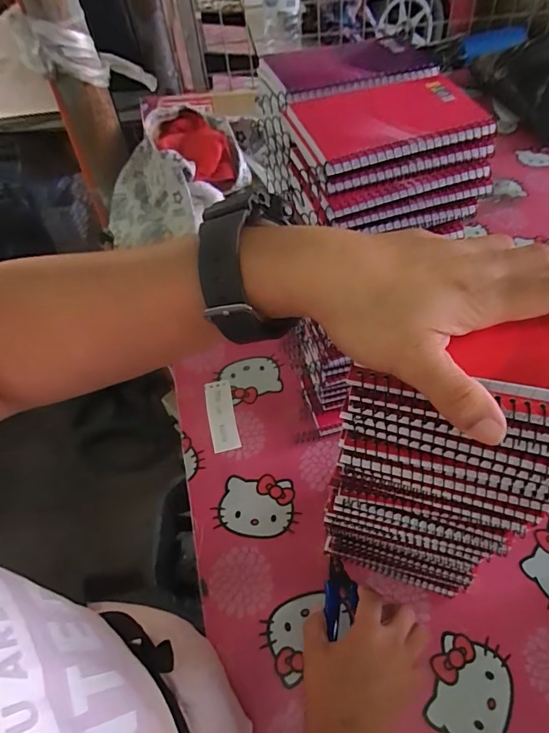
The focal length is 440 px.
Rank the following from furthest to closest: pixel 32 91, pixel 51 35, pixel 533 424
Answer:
pixel 32 91 → pixel 51 35 → pixel 533 424

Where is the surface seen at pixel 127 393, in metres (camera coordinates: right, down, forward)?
(-0.528, 0.133, 1.694)

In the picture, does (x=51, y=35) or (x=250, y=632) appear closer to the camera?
(x=250, y=632)

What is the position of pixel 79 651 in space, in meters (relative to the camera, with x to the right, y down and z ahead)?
(-0.091, 0.135, 0.190)

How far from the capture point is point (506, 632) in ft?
1.105

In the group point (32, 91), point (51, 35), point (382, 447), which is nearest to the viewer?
point (382, 447)

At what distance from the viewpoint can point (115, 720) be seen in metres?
0.179

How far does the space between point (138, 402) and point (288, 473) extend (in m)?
1.271

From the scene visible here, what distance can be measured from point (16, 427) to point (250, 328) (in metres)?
1.570

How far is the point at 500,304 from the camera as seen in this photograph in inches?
7.70

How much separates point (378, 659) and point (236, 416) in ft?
1.070

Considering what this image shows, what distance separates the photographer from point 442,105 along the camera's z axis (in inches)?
14.37

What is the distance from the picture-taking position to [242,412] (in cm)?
54.3

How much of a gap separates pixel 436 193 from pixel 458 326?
199 millimetres

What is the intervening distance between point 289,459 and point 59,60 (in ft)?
1.766

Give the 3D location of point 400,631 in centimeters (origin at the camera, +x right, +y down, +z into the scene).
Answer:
(9.8, 20.7, 29.5)

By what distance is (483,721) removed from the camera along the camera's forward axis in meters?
0.293

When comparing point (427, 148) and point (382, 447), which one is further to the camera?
point (427, 148)

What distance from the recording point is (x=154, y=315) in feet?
0.720

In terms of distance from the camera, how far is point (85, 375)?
0.884 feet

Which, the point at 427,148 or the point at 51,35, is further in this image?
the point at 51,35

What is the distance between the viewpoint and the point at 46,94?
1479 mm

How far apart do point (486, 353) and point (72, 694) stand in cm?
24.4
